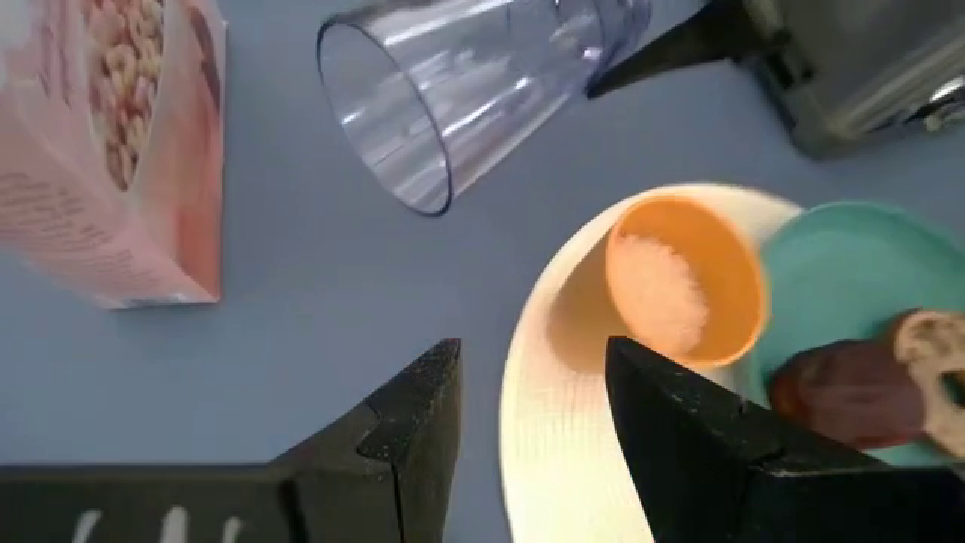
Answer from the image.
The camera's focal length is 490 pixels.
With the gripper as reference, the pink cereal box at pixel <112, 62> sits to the left.
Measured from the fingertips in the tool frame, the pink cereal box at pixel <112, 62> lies 0.127 m to the left, 0.066 m up and 0.068 m forward.
